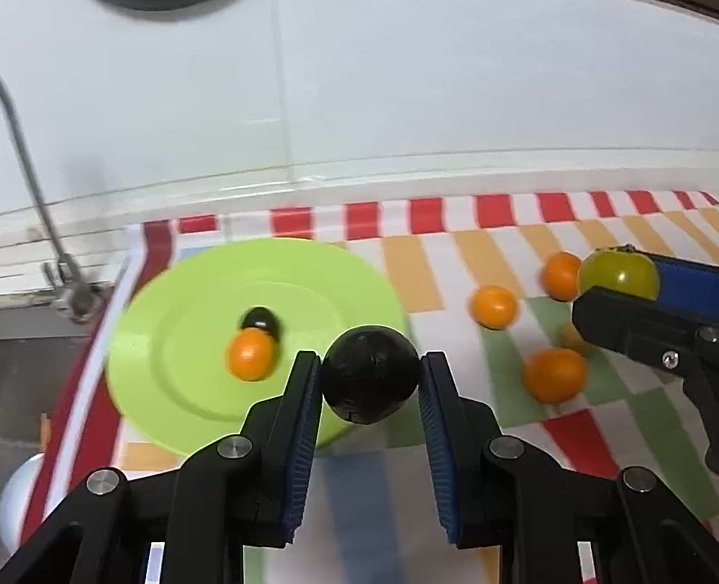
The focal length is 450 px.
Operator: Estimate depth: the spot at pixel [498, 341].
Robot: 12.5 in
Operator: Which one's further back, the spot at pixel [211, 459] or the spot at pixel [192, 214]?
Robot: the spot at pixel [192, 214]
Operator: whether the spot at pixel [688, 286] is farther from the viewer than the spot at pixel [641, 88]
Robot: no
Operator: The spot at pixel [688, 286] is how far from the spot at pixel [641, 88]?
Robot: 16.5 in
